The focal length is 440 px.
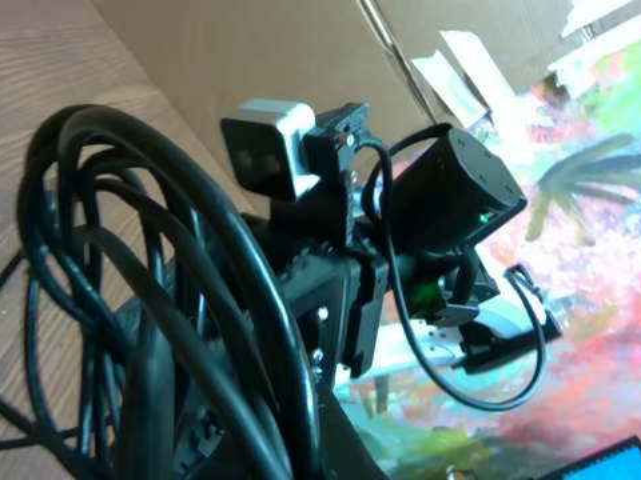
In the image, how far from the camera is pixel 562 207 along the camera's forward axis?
101.9 cm

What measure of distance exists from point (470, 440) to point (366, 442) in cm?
33.2

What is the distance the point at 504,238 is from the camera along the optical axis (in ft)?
3.471

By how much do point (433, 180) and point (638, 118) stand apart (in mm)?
926

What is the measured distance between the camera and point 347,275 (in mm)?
193

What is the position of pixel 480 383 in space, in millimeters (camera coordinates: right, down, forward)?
(462, 418, 1283)

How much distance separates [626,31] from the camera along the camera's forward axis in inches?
33.17

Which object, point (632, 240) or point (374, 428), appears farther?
point (374, 428)

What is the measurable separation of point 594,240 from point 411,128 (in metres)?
0.533

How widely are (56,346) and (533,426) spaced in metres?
1.404

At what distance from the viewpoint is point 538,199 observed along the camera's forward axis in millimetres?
1011

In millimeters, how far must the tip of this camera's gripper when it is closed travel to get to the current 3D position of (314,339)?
99

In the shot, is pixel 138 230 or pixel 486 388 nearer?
pixel 138 230

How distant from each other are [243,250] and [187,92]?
91.6 centimetres

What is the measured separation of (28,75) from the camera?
0.569 metres

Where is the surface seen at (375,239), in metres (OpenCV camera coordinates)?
(0.033, 0.000, 0.264)

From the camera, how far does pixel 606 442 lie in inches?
55.02

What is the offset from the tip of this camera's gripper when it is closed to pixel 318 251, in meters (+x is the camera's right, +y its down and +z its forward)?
(0.005, -0.029, 0.108)

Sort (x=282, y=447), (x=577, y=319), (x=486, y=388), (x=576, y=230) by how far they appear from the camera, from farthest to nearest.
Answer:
(x=486, y=388) > (x=577, y=319) > (x=576, y=230) > (x=282, y=447)

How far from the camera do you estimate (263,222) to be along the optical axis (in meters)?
0.235

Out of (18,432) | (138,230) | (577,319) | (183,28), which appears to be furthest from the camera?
(577,319)

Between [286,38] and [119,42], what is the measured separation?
33.1 cm

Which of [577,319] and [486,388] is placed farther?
[486,388]

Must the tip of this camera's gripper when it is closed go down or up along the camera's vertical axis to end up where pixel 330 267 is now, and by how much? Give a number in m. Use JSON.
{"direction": "up", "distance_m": 0.022}

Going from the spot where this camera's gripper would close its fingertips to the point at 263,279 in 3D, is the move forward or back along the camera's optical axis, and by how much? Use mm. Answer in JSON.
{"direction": "back", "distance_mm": 21}

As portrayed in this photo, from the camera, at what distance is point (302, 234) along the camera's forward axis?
8.76 inches

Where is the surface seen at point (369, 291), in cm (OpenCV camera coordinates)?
(2.3, 2.4, 20.8)
